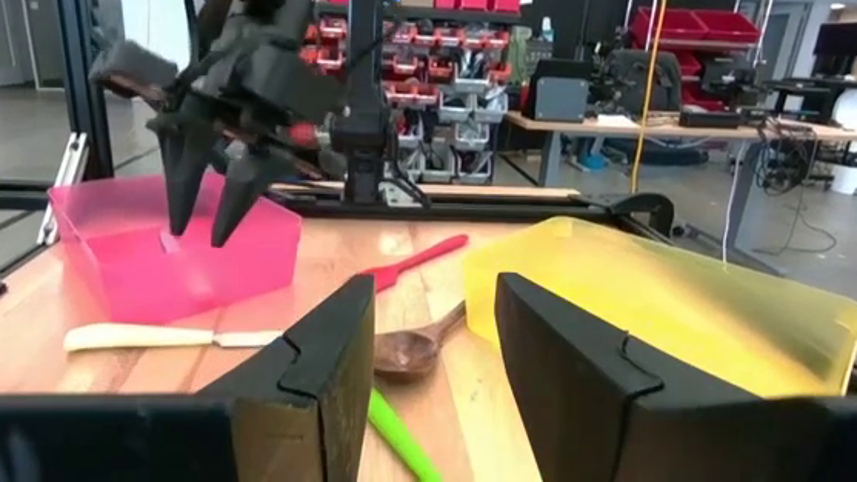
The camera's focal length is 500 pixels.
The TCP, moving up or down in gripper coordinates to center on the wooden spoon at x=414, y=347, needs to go 18.2 centimetres down.
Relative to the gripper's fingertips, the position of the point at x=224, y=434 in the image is lower.
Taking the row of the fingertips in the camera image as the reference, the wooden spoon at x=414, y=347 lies below it.
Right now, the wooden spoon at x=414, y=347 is 29.3 centimetres from the gripper tips.
